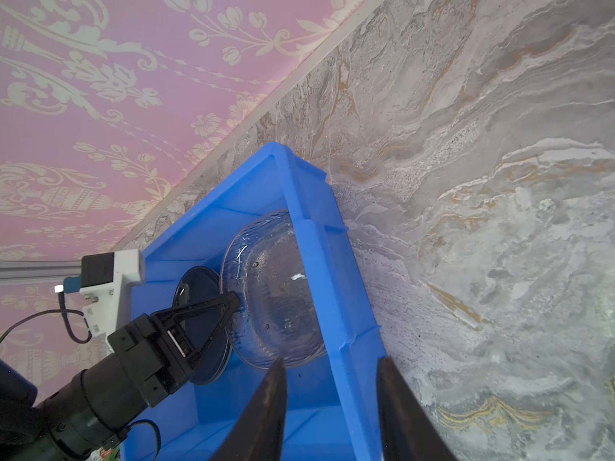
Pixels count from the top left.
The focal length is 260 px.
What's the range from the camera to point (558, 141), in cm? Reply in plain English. The estimated depth of point (558, 141) from the camera is 17.9 cm.
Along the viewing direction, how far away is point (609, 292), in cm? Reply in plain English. Point (609, 292) lies at roughly 15.9 cm from the camera.
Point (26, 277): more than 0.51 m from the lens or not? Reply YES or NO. YES
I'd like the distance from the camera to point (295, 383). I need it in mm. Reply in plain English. Point (295, 383) is at a depth of 310 mm.
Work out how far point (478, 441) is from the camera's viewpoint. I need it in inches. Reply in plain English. Along the camera's viewing axis, point (478, 441) is 7.9 in out.
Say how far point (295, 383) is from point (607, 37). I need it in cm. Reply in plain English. Straight-line distance, point (295, 383) to point (607, 37): 40.4 cm.
